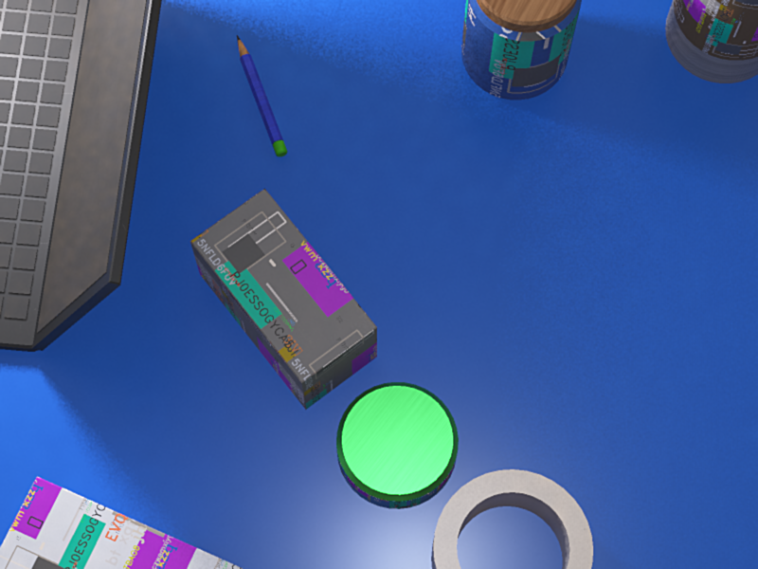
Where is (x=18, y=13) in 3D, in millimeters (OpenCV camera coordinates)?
(-277, -208, 1325)

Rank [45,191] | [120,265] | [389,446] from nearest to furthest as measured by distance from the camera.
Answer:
[120,265] → [389,446] → [45,191]

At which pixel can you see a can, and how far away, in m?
(397, 445), 1.194 m

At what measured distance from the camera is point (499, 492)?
117.0cm

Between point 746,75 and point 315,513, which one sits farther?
point 746,75

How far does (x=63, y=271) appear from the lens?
1.197 m

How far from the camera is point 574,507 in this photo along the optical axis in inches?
45.94

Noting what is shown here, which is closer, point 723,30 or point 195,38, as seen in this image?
point 723,30

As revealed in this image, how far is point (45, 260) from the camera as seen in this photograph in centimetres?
126.1

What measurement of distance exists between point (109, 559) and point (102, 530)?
2.0 centimetres

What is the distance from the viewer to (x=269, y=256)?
1.198m

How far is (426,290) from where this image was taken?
4.157ft

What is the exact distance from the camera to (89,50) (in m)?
1.281

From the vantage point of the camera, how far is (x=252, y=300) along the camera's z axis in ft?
3.895

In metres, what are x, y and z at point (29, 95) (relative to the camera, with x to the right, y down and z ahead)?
(-0.264, -0.143, 1.303)

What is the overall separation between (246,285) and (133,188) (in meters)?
0.127

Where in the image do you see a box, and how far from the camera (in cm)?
(285, 298), 118.8 cm

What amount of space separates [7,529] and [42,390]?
103 millimetres

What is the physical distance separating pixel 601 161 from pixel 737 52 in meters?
0.128
